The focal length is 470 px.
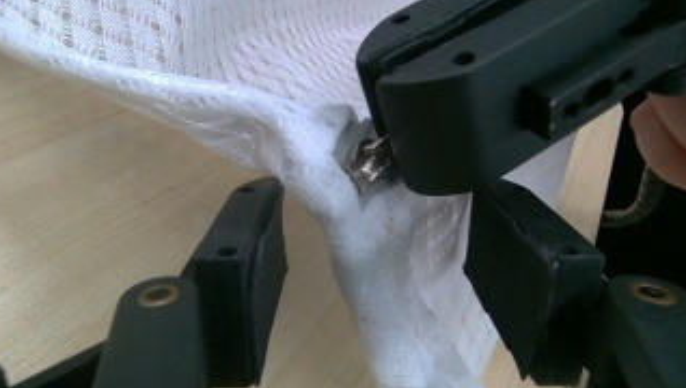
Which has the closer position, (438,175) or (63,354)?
(438,175)

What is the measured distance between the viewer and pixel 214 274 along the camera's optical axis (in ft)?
0.223

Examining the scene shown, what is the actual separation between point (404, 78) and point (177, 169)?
3.60 inches

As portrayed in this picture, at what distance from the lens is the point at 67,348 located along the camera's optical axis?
0.328 feet

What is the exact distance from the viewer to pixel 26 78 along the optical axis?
0.113 metres

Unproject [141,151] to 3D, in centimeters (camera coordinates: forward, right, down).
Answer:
(12.7, -5.5, -1.2)

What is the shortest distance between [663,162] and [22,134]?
0.175m

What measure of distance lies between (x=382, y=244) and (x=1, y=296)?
0.261 ft

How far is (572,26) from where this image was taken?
0.059 metres

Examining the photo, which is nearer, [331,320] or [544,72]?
[544,72]

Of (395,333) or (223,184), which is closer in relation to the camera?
(395,333)

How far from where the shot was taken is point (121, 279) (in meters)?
0.112

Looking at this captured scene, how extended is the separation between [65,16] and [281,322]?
100 millimetres

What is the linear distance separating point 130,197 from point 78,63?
0.140 ft

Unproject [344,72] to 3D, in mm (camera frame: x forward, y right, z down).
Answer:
(191, 0, -50)

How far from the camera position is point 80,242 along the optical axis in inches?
4.28

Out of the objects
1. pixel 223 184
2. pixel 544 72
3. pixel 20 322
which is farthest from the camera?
pixel 223 184

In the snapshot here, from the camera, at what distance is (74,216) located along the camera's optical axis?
11.0cm

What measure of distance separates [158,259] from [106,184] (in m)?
0.023

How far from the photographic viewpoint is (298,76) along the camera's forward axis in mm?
173

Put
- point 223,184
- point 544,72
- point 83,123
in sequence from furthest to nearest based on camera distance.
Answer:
point 223,184
point 83,123
point 544,72

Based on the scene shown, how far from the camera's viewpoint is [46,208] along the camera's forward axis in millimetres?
106

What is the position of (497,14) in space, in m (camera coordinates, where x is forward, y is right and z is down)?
(0.065, 0.022, -0.025)
